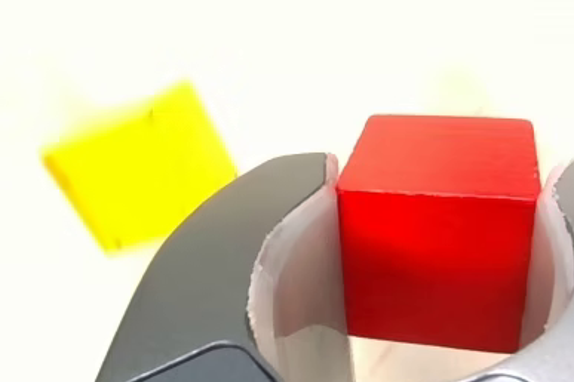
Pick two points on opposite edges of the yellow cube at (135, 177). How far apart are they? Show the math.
Physical span ≈ 5.3 cm
Endpoints: (76, 207), (218, 136)
Apparent span = √((218 - 76)² + (207 - 136)²) = 159 px
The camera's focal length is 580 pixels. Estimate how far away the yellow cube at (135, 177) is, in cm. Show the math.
Distance from the camera = focal length · physical span / apparent span = 580 · 5.3 / 159 = 19.3 cm
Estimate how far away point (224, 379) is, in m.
0.07
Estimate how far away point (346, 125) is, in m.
0.20
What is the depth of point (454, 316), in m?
0.12
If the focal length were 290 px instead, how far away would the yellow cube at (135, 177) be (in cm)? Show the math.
Distance from the camera = focal length · physical span / apparent span = 290 · 5.3 / 159 = 9.7 cm
